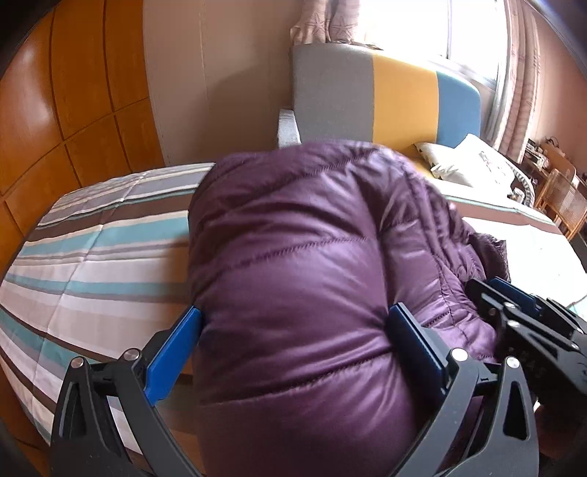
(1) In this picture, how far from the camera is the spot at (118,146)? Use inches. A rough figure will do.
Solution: 34in
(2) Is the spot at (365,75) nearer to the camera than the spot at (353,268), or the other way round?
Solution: the spot at (353,268)
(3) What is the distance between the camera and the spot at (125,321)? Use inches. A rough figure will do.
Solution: 7in
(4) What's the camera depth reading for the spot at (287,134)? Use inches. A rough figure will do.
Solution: 23in
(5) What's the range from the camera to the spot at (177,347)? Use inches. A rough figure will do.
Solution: 3in
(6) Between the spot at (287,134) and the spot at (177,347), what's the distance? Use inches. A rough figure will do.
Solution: 24in
